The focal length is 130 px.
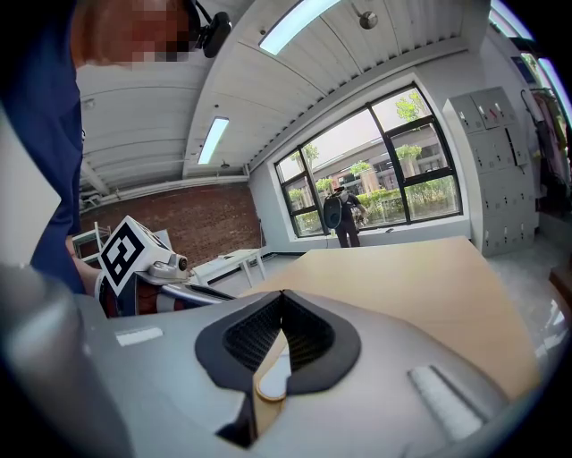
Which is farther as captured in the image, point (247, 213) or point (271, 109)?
point (247, 213)

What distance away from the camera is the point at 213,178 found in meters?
2.90

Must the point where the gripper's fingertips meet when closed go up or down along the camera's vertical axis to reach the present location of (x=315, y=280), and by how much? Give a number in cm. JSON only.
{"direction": "down", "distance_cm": 21.6}

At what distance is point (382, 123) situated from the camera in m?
1.59

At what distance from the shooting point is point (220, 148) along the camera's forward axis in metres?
2.39

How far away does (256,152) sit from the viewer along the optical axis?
10.110 ft

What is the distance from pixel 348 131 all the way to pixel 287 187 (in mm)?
1873

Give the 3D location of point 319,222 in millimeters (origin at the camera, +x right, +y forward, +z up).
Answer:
(786, 2988, 14)

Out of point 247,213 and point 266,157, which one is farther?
point 247,213

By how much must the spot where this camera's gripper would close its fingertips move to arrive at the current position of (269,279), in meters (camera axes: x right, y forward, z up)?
(-0.084, 0.641, -0.279)

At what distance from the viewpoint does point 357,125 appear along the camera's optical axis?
1.88 m

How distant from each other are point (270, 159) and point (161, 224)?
295.9 centimetres

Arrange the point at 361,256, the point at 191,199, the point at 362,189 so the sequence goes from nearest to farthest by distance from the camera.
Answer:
1. the point at 361,256
2. the point at 362,189
3. the point at 191,199

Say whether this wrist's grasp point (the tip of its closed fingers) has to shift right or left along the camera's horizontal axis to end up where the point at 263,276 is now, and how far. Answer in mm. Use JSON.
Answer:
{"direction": "left", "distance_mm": 288}

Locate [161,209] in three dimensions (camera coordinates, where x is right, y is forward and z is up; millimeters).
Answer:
(-2743, 2346, 291)

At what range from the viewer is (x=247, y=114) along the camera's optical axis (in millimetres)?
1747

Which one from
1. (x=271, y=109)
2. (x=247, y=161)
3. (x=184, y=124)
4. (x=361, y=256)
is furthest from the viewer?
(x=247, y=161)

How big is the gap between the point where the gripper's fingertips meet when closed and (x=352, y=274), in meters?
0.55

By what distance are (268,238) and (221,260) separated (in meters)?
2.32

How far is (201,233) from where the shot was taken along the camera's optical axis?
9.551 ft

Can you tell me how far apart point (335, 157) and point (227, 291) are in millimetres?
3325

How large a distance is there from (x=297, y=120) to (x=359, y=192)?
1821 mm

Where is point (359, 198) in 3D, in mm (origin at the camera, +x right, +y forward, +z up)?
(1373, 2255, 455)

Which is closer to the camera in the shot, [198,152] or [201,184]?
[198,152]

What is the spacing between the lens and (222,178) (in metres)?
3.10

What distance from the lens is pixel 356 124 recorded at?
1.89 m

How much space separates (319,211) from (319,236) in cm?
56.8
